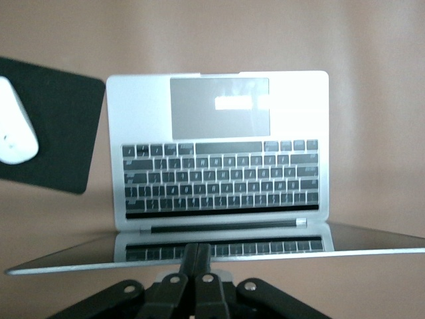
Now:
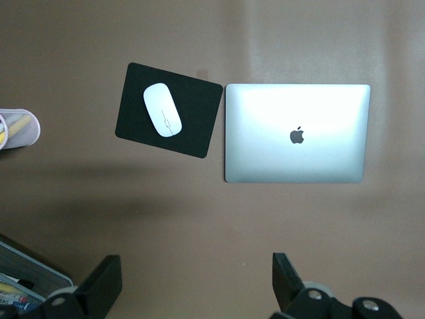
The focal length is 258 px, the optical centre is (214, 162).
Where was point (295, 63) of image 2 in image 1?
[214, 42]
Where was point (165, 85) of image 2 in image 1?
[7, 82]
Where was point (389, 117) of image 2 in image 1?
[360, 119]
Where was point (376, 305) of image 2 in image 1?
on the gripper
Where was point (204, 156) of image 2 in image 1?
[83, 190]
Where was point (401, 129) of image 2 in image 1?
[379, 136]
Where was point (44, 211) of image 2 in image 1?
out of view
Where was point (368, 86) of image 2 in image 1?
[324, 73]
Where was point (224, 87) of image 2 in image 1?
[105, 81]
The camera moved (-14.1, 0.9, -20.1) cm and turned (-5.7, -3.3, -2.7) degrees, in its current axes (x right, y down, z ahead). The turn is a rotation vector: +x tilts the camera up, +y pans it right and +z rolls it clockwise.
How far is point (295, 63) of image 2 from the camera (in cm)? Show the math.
Match in image 1: (214, 42)
Lens distortion: small
Corrected for the turn = (214, 42) rotated by (5.7, 3.3, 2.7) degrees = (236, 9)
Disparity in x = 236 - 295 = -59 px
Pixels from centre = 236 - 214 = 22 px
Depth = (focal length · move right - pixels from centre · move ahead) / disparity = (258 · (-14.1) - 22 · (-20.1)) / (-59) = (-3637.8 - (-442.2)) / (-59) = -3195.6 / (-59) = 54.2 cm
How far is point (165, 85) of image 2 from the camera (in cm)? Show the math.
Match in image 1: (7, 82)
Lens distortion: small
Corrected for the turn = (7, 82) rotated by (5.7, 3.3, 2.7) degrees = (28, 48)
Disparity in x = 28 - 165 = -137 px
Pixels from centre = 28 - 214 = -186 px
Depth = (focal length · move right - pixels from centre · move ahead) / disparity = (258 · (-14.1) - (-186) · (-20.1)) / (-137) = (-3637.8 - 3738.6) / (-137) = -7376.4 / (-137) = 53.8 cm
